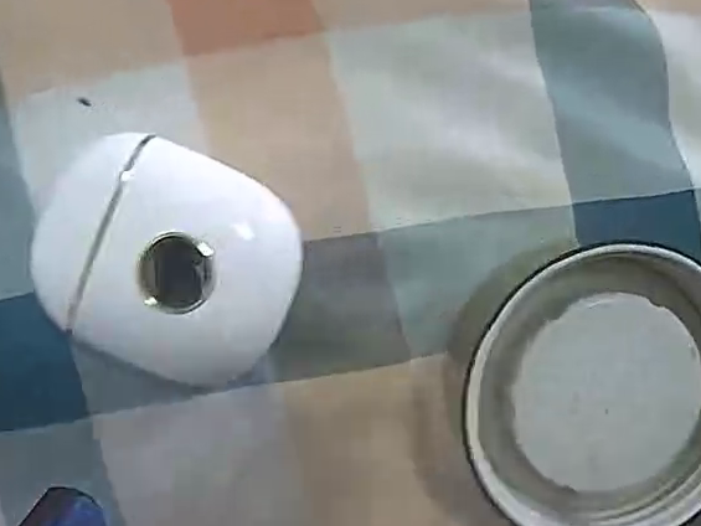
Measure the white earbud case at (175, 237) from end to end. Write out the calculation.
Physical span ≈ 4.4 cm
Endpoints: (122, 358), (210, 159)
Span in pixels = sqrt((210 - 122)^2 + (358 - 159)^2) = 218 px
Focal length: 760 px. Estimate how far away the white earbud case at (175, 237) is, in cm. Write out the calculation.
Depth = focal length * physical span / span in pixels = 760 * 4.4 / 218 = 15.3 cm
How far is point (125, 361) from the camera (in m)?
0.158
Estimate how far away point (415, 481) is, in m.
0.166
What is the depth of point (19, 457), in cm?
15.5
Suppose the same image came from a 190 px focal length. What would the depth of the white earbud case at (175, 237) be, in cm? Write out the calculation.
Depth = focal length * physical span / span in pixels = 190 * 4.4 / 218 = 3.8 cm
